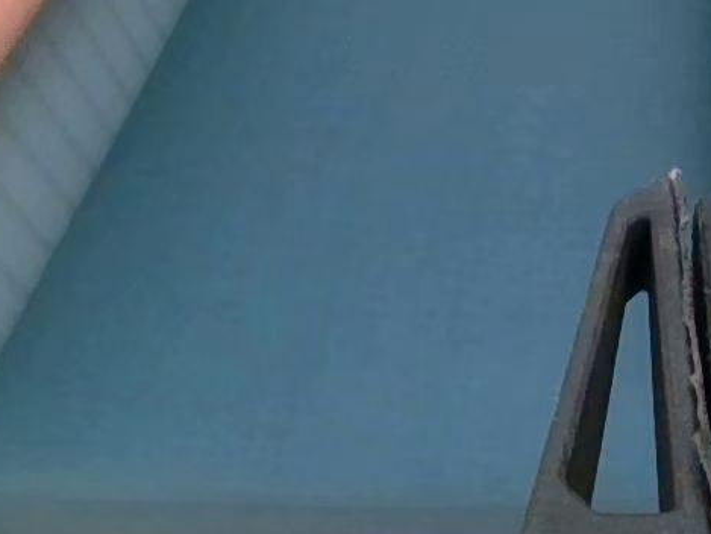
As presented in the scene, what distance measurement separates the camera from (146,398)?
0.692 meters

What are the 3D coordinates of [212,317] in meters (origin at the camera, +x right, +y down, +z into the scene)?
(-0.094, 0.035, 0.721)

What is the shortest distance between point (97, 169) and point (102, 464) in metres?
0.304

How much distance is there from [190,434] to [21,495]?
0.375 feet

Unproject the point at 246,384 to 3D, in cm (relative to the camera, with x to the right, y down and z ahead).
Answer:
(-6.7, 7.7, 67.4)

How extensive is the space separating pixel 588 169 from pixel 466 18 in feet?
0.717

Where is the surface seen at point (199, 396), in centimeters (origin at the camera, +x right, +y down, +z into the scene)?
(-9.7, 8.5, 68.1)

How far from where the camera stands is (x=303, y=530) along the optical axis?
0.654 metres

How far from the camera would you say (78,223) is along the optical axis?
82.5 centimetres

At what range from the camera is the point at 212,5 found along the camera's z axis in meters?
0.973

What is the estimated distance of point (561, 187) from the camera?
70.2 cm

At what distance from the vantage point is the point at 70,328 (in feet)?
2.481

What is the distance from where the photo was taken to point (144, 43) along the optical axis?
3.100ft

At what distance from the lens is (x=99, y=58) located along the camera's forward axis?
89.3 centimetres

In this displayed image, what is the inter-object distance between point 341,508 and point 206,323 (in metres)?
0.177

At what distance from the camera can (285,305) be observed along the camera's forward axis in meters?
0.708

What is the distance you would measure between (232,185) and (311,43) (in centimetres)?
17.1

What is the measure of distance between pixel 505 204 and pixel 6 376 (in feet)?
1.195
